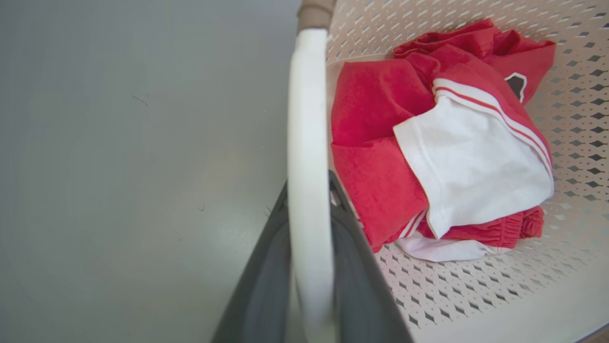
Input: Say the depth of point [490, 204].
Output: approximately 17.4cm
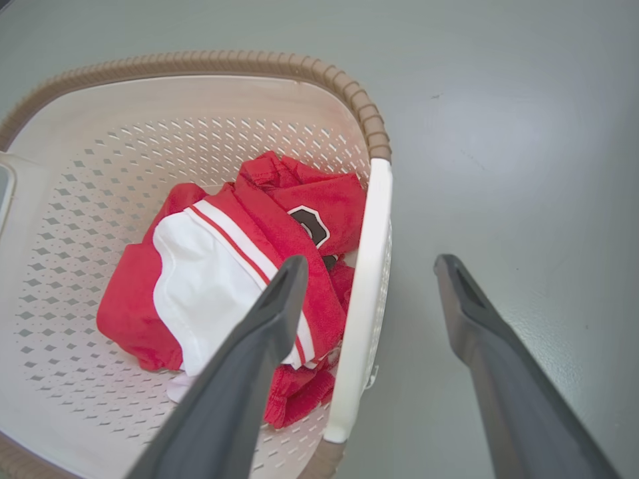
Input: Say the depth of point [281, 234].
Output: approximately 24.0cm
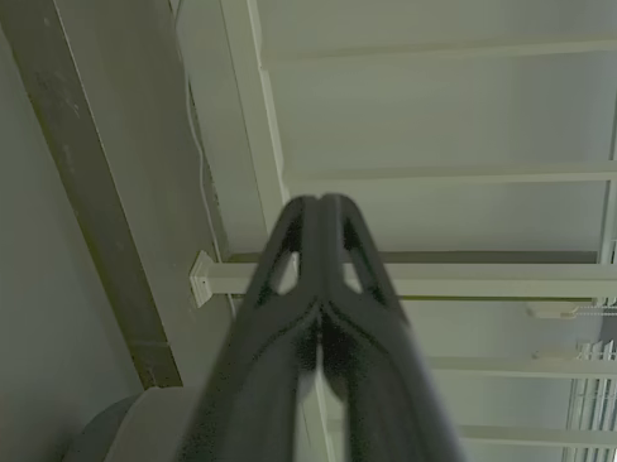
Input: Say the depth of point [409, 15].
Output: approximately 100.3cm
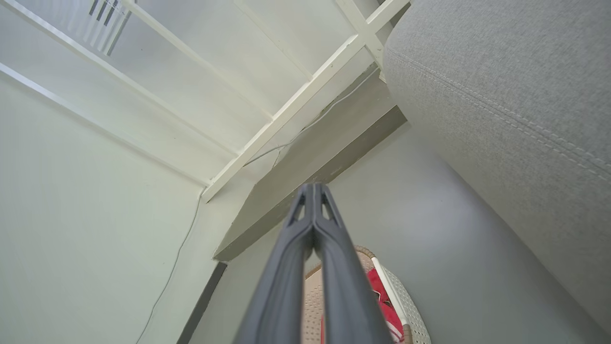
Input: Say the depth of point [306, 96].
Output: approximately 78.0cm
